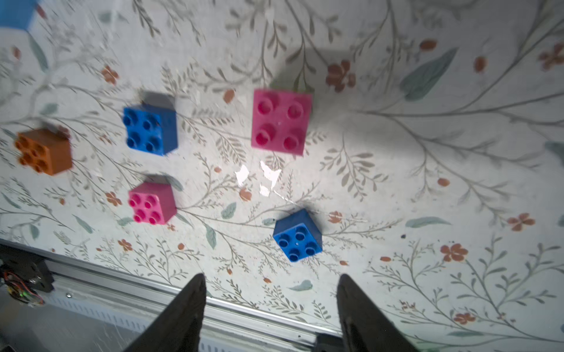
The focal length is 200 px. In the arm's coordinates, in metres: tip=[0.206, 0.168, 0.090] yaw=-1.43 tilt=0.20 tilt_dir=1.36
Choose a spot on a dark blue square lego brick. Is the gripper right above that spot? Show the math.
Dark blue square lego brick: pixel (296, 235)
Going straight down, the gripper lands at: (293, 195)
Gap right in the picture ≈ 0.006 m
Gap up in the picture ≈ -0.024 m
Picture right, in the arm's axes = (cos(yaw), sin(yaw)) = (cos(-1.43), sin(-1.43)) = (0.140, -0.990)
Picture up, in the arm's axes = (-sin(yaw), cos(yaw)) = (0.990, 0.140)
Move = gap right · picture right + gap up · picture up = 0.006 · (0.140, -0.990) + (-0.024) · (0.990, 0.140) = (-0.023, -0.009) m
Target = tip + move = (0.206, 0.168) + (-0.023, -0.009) = (0.183, 0.159) m
Distance to move = √((-0.023)² + (-0.009)²) = 0.025 m
Lined up (within 0.02 m)? 0.025 ≥ 0.02, so no
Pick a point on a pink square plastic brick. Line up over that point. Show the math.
Pink square plastic brick: pixel (280, 109)
Going straight down, the gripper lands at: (293, 195)
Gap right in the picture ≈ -0.005 m
Gap up in the picture ≈ 0.071 m
Picture right, in the arm's axes = (cos(yaw), sin(yaw)) = (cos(-1.43), sin(-1.43)) = (0.140, -0.990)
Picture up, in the arm's axes = (-sin(yaw), cos(yaw)) = (0.990, 0.140)
Move = gap right · picture right + gap up · picture up = -0.005 · (0.140, -0.990) + 0.071 · (0.990, 0.140) = (0.070, 0.015) m
Target = tip + move = (0.206, 0.168) + (0.070, 0.015) = (0.276, 0.183) m
Distance to move = √(0.070² + 0.015²) = 0.072 m
Lined up before moving (within 0.02 m)? 0.072 ≥ 0.02, so no
